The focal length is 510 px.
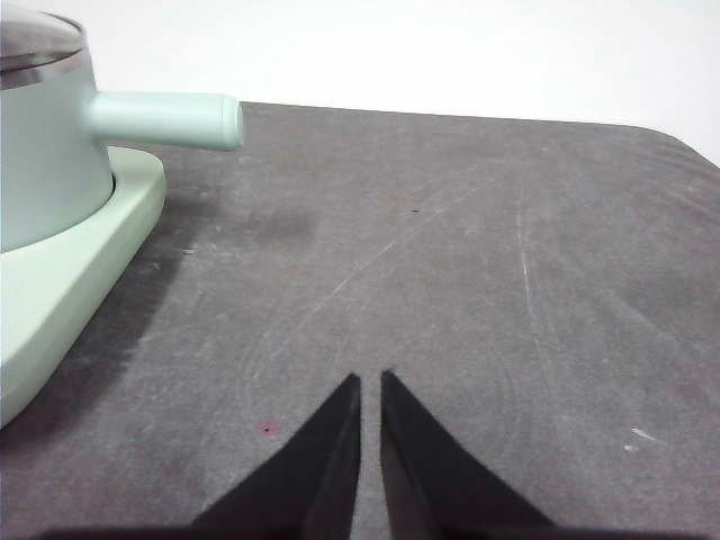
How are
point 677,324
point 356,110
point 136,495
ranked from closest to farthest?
point 136,495 → point 677,324 → point 356,110

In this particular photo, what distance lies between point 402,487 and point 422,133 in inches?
23.54

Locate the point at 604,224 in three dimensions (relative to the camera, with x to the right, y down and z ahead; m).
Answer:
(0.216, -0.040, 0.466)

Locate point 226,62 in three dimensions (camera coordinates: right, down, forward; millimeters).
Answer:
(-189, -274, 678)

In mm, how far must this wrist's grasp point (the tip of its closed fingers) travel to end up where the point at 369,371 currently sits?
170

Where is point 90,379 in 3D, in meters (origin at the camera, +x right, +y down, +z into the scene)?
(-0.148, 0.059, 0.270)

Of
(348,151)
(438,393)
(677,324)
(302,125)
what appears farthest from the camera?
(302,125)

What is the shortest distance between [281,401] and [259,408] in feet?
0.04

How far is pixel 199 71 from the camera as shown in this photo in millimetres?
684

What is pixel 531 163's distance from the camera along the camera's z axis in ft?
1.90

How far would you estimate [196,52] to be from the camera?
0.67 metres

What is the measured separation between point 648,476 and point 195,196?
39.2 centimetres

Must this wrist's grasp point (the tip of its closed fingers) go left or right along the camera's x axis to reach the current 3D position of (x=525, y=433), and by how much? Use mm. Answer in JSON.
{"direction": "right", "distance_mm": 80}

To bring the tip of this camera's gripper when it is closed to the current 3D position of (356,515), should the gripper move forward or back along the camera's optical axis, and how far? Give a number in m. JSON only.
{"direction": "forward", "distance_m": 0.097}

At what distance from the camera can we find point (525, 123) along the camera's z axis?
2.332 feet

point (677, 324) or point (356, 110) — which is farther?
point (356, 110)

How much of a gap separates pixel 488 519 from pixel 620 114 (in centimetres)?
75.5

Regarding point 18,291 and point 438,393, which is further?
point 438,393

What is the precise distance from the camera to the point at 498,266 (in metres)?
0.39

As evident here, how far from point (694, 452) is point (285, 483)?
26.5 centimetres

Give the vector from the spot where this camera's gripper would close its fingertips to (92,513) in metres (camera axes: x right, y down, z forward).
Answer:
(-0.116, 0.073, 0.088)

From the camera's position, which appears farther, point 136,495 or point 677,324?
point 677,324

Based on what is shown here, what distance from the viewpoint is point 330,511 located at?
8.1 cm

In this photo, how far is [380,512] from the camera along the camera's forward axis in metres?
0.22

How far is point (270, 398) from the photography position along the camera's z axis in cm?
26.9

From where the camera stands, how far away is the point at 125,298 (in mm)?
327

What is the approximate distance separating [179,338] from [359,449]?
21.9 centimetres
